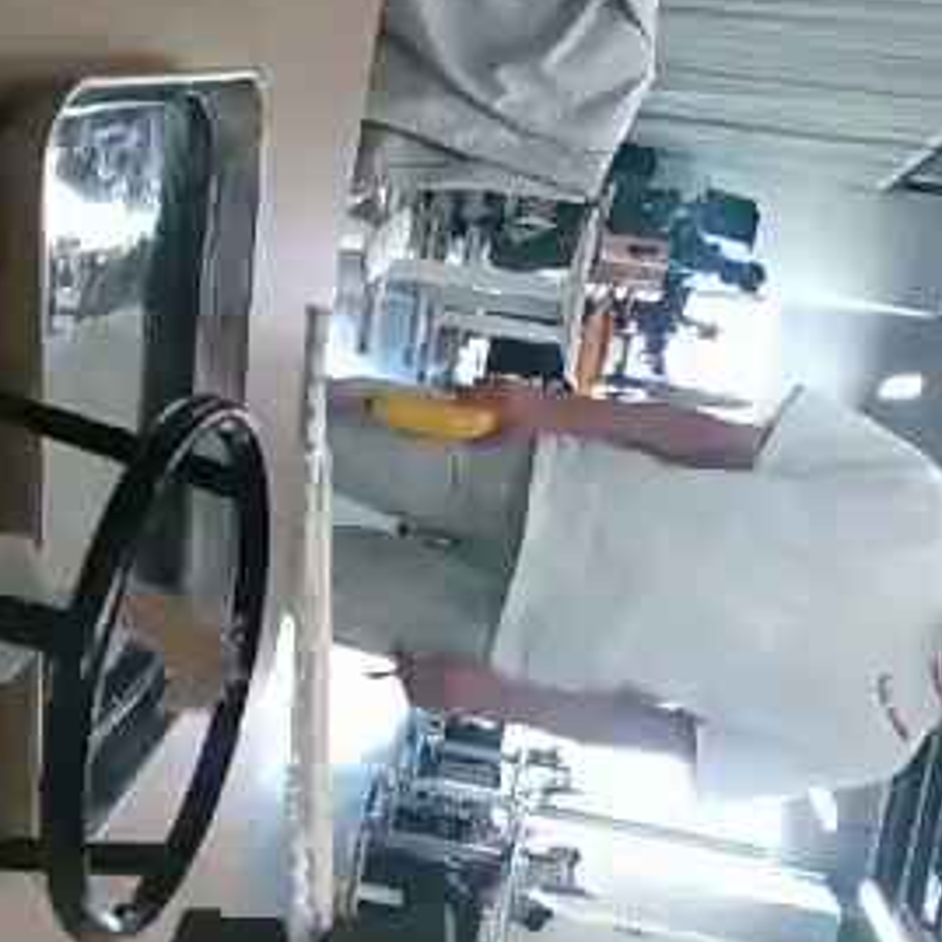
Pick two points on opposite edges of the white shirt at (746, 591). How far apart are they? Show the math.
Physical span ≈ 56.3 cm
Opposite edges: (526, 520), (940, 654)
Span in pixels = √((940 − 526)² + (654 − 520)²) = 435 px
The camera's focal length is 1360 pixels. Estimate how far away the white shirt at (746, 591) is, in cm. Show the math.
Distance from the camera = focal length × physical span ÷ span in pixels = 1360 × 56.3 ÷ 435 = 176.0 cm
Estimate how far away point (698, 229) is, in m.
6.123
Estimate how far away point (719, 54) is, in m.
5.132
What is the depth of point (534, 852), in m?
6.682
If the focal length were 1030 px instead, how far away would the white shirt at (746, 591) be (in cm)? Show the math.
Distance from the camera = focal length × physical span ÷ span in pixels = 1030 × 56.3 ÷ 435 = 133.3 cm
